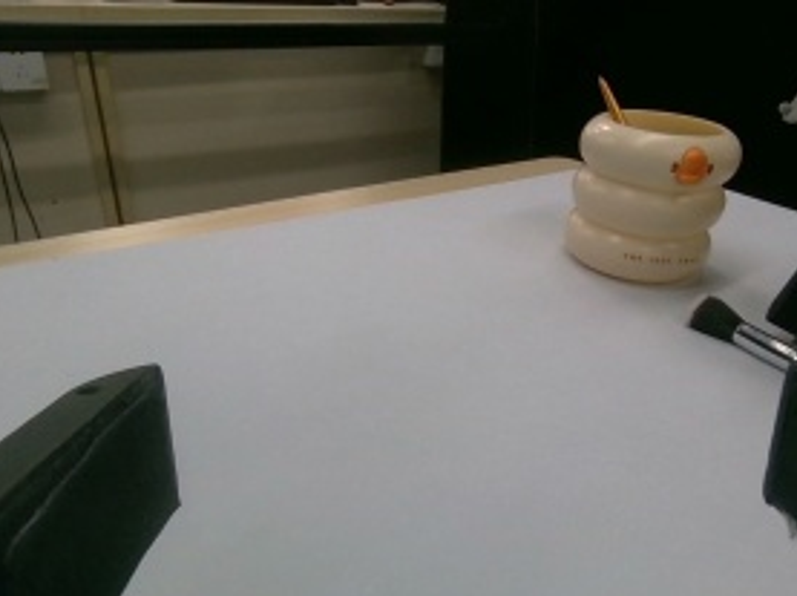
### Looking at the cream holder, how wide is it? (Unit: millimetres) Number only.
96

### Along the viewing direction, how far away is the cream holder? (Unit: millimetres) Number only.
381

